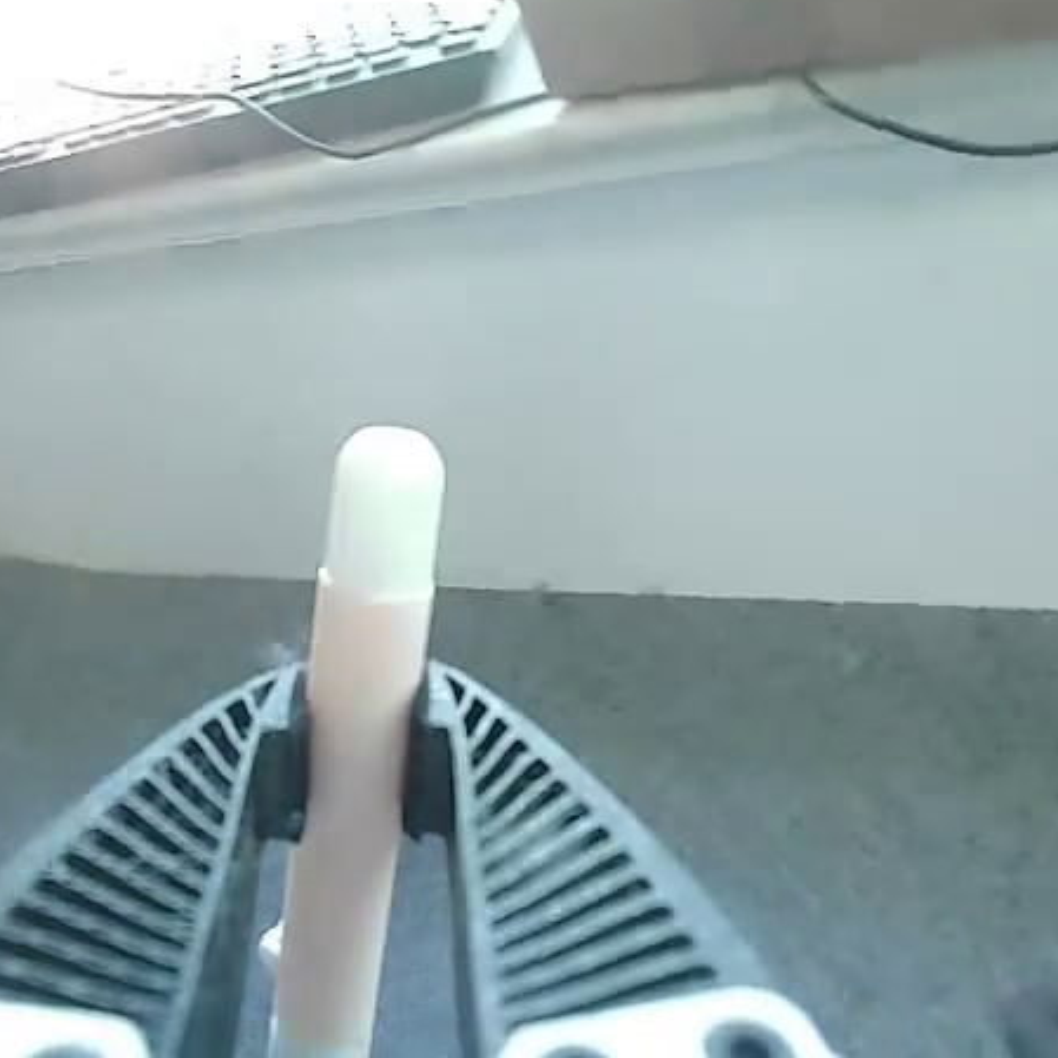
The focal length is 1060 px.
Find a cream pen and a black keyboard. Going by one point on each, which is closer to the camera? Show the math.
Cream pen: pixel (373, 609), depth ≈ 12.1 cm
Black keyboard: pixel (373, 69), depth ≈ 39.5 cm
Comparison: 12.1 < 39.5
Closer to the camera: cream pen
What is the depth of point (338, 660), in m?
0.124
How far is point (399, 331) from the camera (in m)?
0.502
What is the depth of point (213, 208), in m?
0.447
